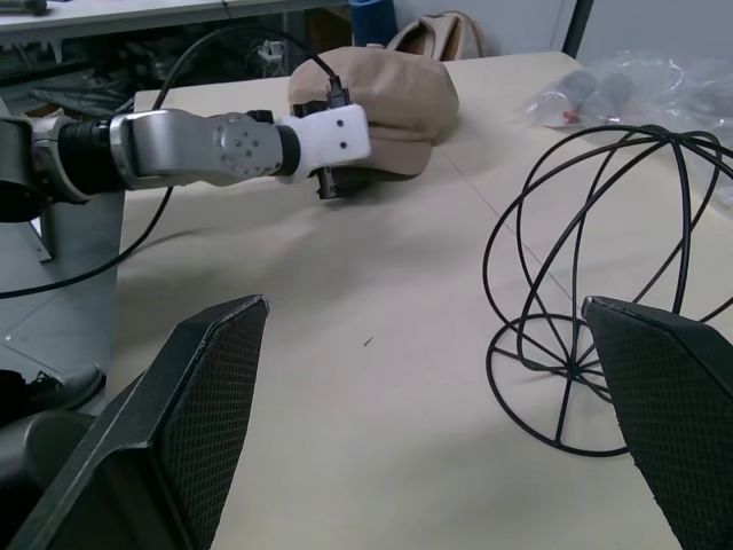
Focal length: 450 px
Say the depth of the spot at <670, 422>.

about 7.5 centimeters

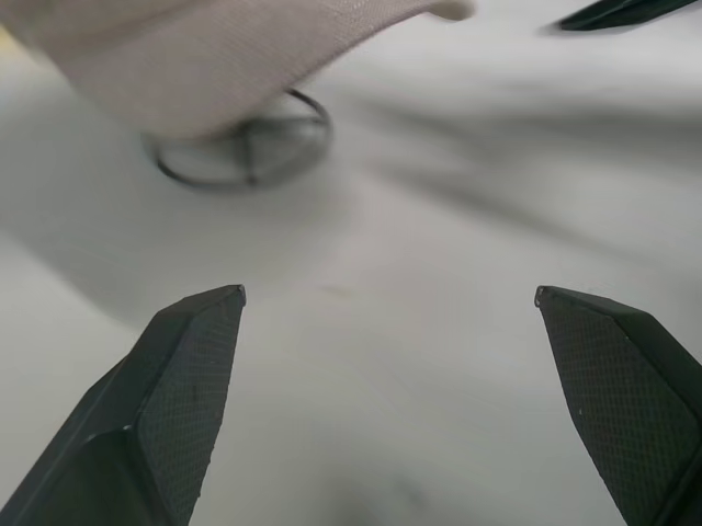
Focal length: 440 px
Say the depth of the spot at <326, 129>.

about 32.1 centimeters

